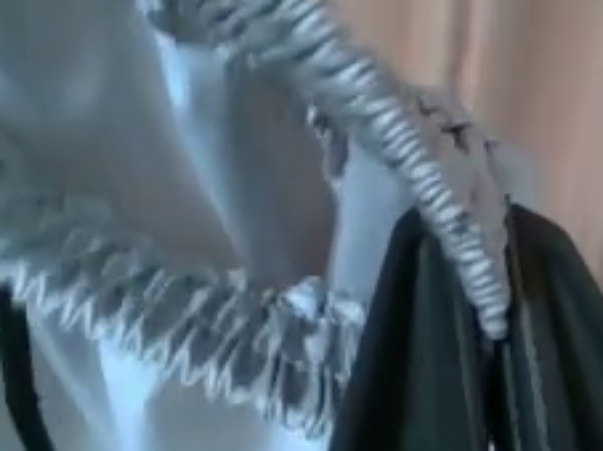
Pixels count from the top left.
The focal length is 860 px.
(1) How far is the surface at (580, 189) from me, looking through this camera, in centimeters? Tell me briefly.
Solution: From the lens, the surface at (580, 189) is about 86.2cm away.
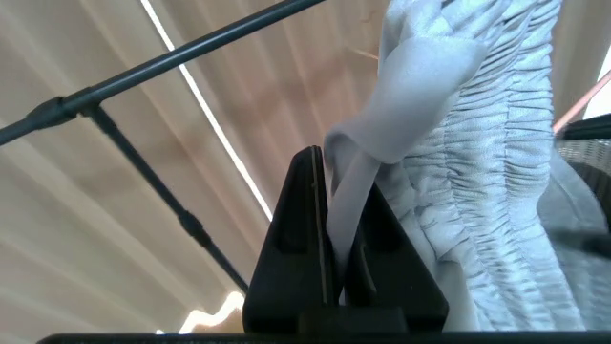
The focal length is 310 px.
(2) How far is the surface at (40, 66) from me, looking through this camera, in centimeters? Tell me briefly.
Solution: From the lens, the surface at (40, 66) is about 61.5cm away.
